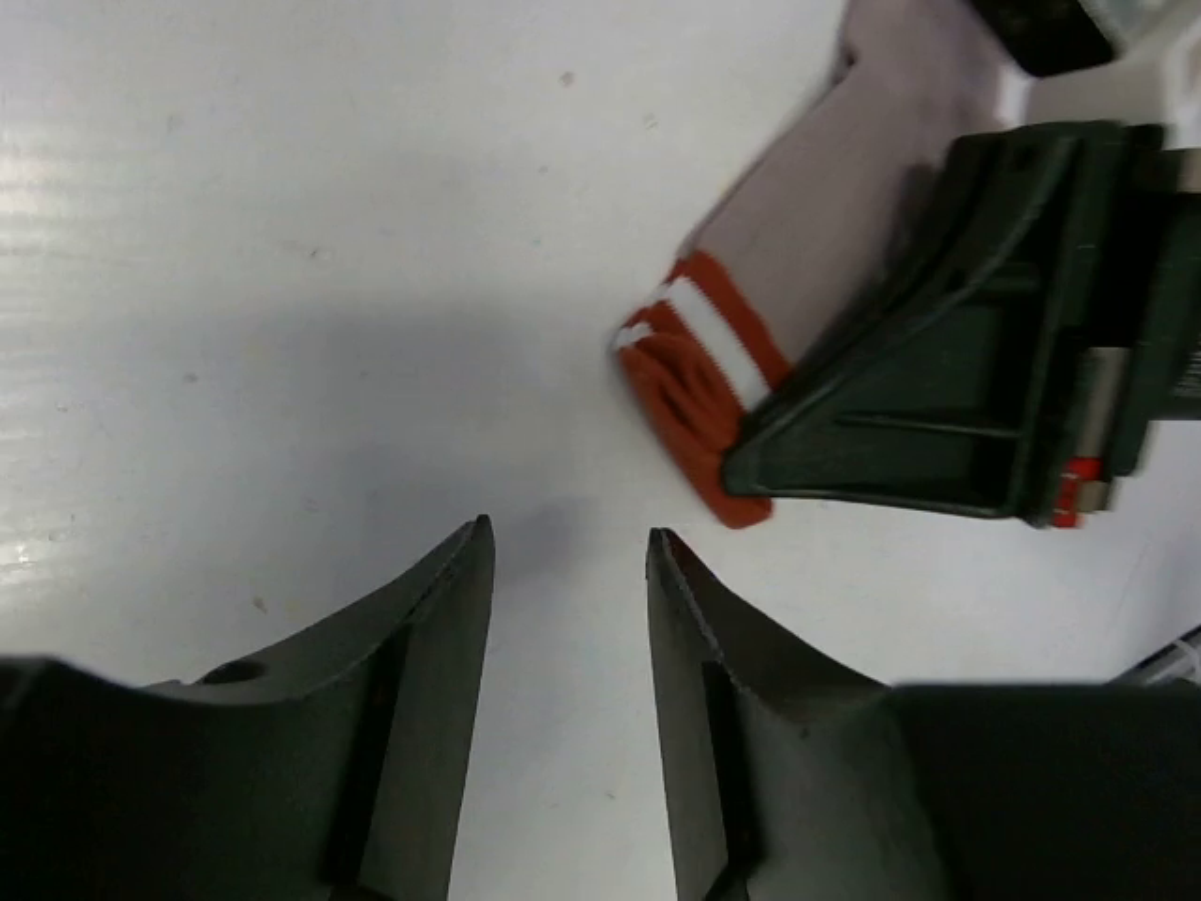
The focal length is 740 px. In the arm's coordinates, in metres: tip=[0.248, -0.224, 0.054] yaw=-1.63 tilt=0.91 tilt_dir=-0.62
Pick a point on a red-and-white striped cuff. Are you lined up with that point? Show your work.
Red-and-white striped cuff: at (699, 372)
Spot straight below the gripper: (477, 503)
Offset right in the picture: about 0.060 m
Offset up in the picture: about 0.033 m
Picture right, in the arm's axes = (cos(yaw), sin(yaw)) = (cos(-1.63), sin(-1.63)) = (-0.059, -0.998)
Picture up, in the arm's axes = (-sin(yaw), cos(yaw)) = (0.998, -0.059)
Move = offset right * picture right + offset up * picture up = 0.060 * (-0.059, -0.998) + 0.033 * (0.998, -0.059) = (0.029, -0.062) m
Target = tip + move = (0.248, -0.224) + (0.029, -0.062) = (0.277, -0.286) m
Length of the move = sqrt(0.029^2 + (-0.062)^2) = 0.068 m
Lined up (within 0.02 m)? 0.068 >= 0.02, so no
